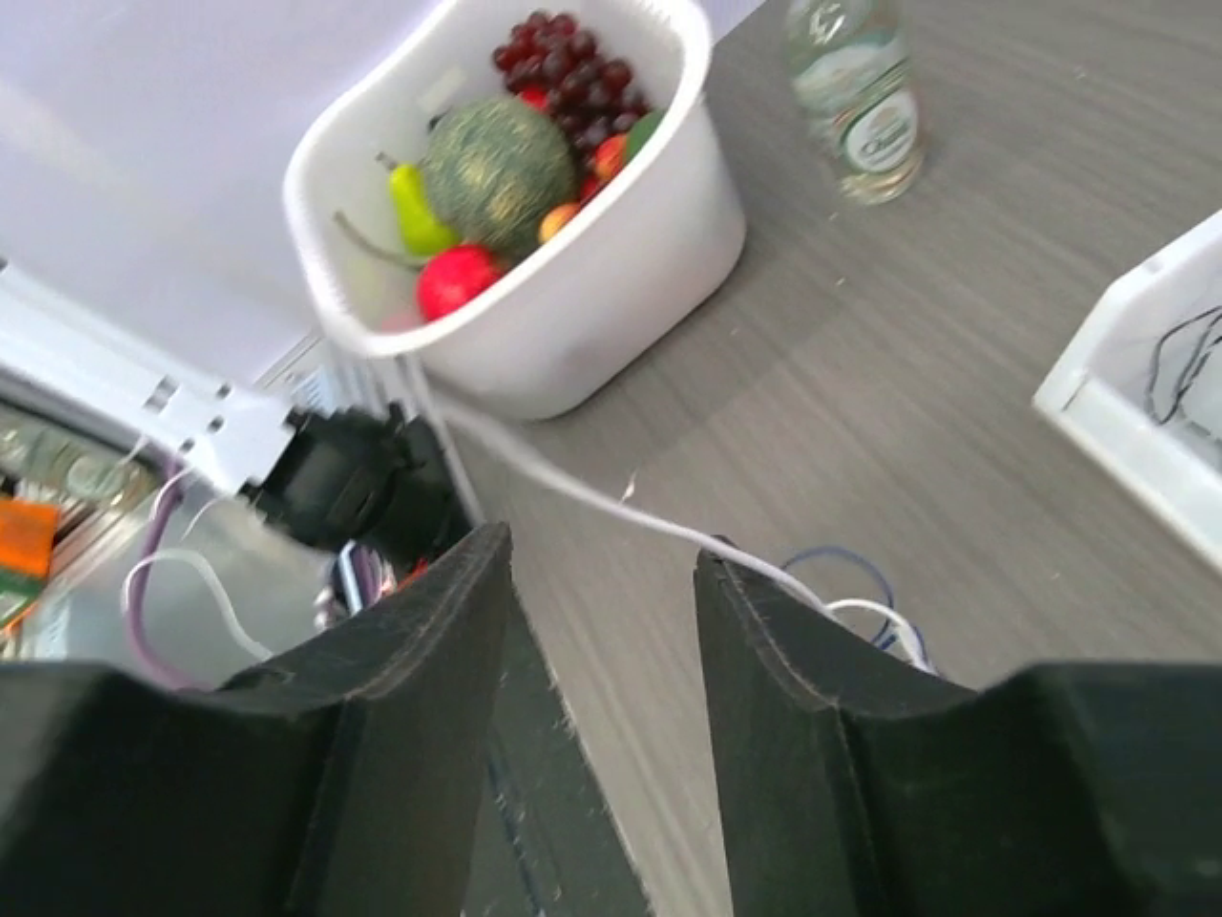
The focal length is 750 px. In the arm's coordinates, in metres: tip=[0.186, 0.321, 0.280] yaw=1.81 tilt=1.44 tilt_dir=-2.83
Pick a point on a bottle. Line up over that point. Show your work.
Bottle: at (846, 52)
Spot straight below the gripper: (874, 755)
Error right in the image ≈ 0.069 m, ignoring height (the point only appears left of the landing spot because of the viewpoint)
Error up in the image ≈ 0.329 m
Image right, in the arm's axes = (cos(yaw), sin(yaw)) = (cos(1.81), sin(1.81)) = (-0.237, 0.972)
Image up, in the arm's axes = (-sin(yaw), cos(yaw)) = (-0.972, -0.237)
Move = error right * image right + error up * image up = 0.069 * (-0.237, 0.972) + 0.329 * (-0.972, -0.237) = (-0.336, -0.011) m
Goal = tip + move = (0.186, 0.321) + (-0.336, -0.011) = (-0.150, 0.310) m
Distance to move = sqrt((-0.336)^2 + (-0.011)^2) = 0.336 m
Lined up before the move (within 0.02 m)? 0.336 >= 0.02, so no
